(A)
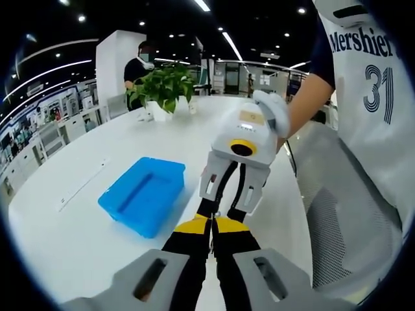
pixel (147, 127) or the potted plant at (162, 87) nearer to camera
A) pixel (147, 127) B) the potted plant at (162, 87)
B
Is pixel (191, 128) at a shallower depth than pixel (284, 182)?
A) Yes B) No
B
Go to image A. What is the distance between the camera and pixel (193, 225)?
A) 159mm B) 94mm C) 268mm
B
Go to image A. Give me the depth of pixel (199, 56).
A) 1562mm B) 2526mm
A
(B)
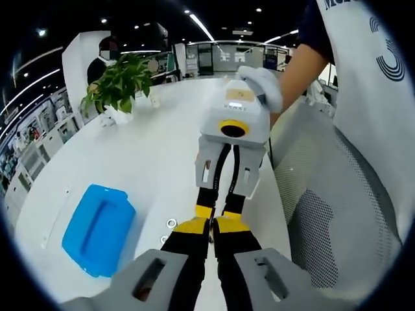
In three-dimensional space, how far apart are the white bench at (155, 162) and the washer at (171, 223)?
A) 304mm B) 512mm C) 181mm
C
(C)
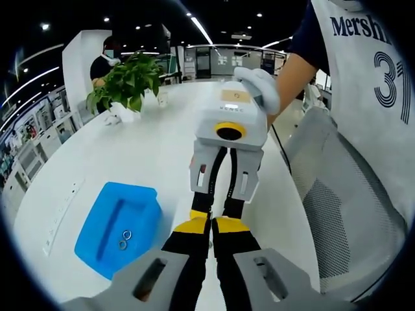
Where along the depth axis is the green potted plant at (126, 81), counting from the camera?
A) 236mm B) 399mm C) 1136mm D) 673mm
B
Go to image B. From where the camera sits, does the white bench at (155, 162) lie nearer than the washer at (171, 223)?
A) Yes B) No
B
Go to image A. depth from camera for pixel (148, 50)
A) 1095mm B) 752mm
A
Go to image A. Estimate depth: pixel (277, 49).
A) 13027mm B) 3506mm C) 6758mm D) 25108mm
B
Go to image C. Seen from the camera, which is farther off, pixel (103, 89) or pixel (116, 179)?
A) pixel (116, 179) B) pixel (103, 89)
B
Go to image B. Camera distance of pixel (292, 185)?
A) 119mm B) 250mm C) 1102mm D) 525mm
B
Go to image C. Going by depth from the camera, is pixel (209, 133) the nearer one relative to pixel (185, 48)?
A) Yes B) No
A
